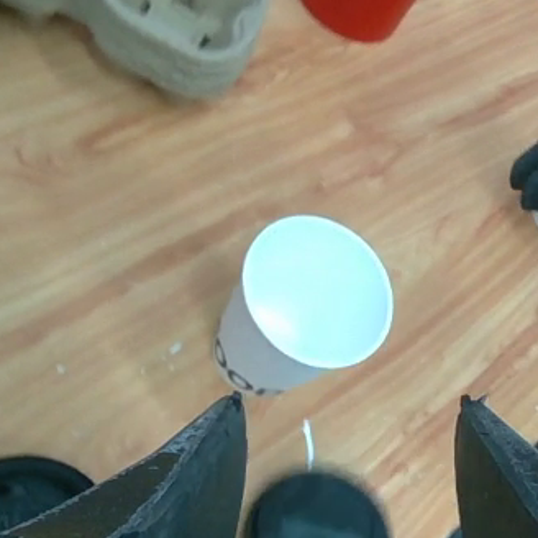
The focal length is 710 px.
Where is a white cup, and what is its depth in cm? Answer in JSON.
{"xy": [307, 314], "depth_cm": 37.7}
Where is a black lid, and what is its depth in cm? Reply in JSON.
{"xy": [4, 492], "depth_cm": 36.5}
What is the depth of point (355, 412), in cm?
49.6
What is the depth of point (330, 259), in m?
0.396
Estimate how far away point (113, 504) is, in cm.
8.8
